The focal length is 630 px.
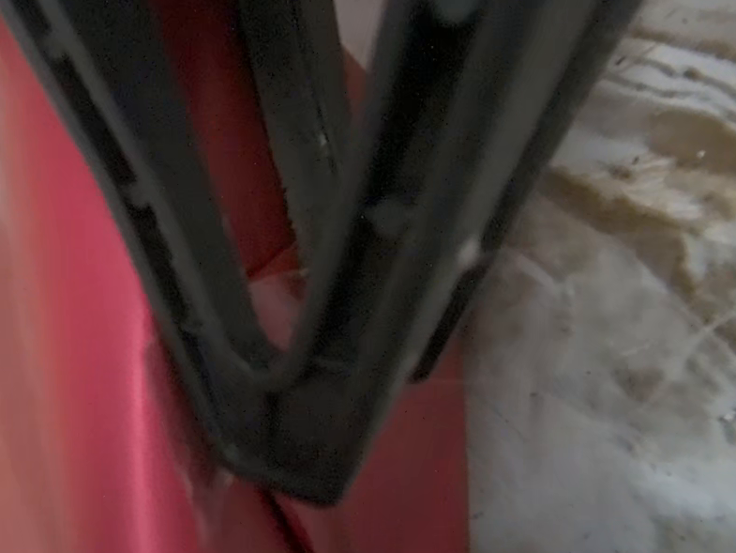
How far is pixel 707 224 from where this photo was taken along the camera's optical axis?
0.123 m

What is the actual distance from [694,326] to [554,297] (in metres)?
0.021

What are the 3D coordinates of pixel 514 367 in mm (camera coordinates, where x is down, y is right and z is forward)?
(17, 25, 133)

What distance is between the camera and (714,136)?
12.6 cm

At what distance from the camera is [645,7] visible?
13.9 cm

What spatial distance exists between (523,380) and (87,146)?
0.097 metres

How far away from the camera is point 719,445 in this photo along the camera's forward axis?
113 millimetres

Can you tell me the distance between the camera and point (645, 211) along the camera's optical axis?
12.8cm

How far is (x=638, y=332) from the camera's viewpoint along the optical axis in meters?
0.123

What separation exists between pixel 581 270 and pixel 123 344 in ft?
0.298

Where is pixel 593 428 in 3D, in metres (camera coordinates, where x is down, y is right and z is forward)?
(0.025, 0.036, 0.123)

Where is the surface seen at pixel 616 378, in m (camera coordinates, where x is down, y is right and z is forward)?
(0.017, 0.039, 0.123)

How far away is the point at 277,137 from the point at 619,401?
0.071 m

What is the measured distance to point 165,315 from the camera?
2.49 inches

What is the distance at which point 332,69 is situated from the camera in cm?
9.5

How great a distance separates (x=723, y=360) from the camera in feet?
0.381

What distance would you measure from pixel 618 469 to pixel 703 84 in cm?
6.3
